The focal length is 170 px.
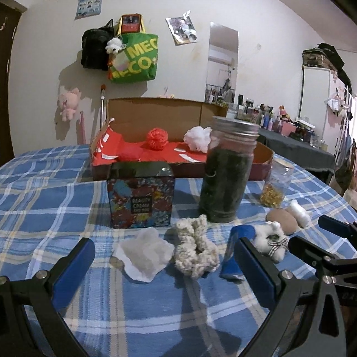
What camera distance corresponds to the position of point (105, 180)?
252mm

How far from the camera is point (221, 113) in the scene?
51.0cm

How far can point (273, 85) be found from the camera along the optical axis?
1387 mm

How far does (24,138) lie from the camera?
3.236 ft

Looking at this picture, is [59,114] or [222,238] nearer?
[222,238]

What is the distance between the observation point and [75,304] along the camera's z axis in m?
0.087

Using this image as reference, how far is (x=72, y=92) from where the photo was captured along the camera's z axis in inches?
38.06

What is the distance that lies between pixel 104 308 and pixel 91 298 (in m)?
0.015

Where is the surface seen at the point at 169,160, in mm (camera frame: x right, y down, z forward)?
(-19, -39, 371)

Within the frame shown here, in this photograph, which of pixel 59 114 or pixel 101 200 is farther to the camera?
pixel 59 114

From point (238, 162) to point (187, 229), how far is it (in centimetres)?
9.1

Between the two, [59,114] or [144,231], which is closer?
[144,231]

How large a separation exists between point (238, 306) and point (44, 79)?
1616 millimetres

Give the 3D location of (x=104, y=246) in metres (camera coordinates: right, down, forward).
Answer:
(-0.074, 0.069, 0.148)

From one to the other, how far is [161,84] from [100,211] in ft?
4.101

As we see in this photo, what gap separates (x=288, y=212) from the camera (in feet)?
0.757

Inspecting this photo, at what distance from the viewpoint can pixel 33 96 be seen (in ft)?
2.855
